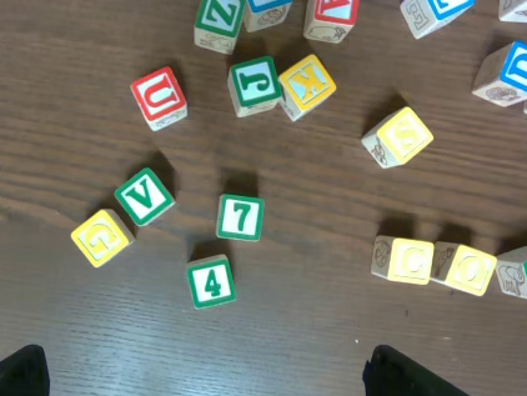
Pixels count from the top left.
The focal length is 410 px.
Suppose you drive the end effector forward by 9 cm. Would you still come up short of the green cube at x=241, y=210?
A. No
B. Yes
Answer:
B
I need to center on the blue-edged cube at x=513, y=73. Shift left or right?
A. right
B. left
Answer:
A
Measure how far the yellow cube at x=103, y=236 is from the gripper's fingertips.
A. 51.9 cm
B. 32.1 cm
C. 19.9 cm
Answer:
C
Estimate how far the green cube at x=241, y=210 sits to the left or right of the gripper tips.
A. 2.6 cm left
B. 2.6 cm right
Answer:
B
vertical offset of the blue-edged cube at x=513, y=73 from the tool axis in the gripper's own frame?
A. 4.4 cm up
B. 4.4 cm down
Answer:
A
Along the approach axis, how far is the blue-edged cube at x=513, y=73 ahead of the jaws?
A. 14.9 cm
B. 22.8 cm
Answer:
B
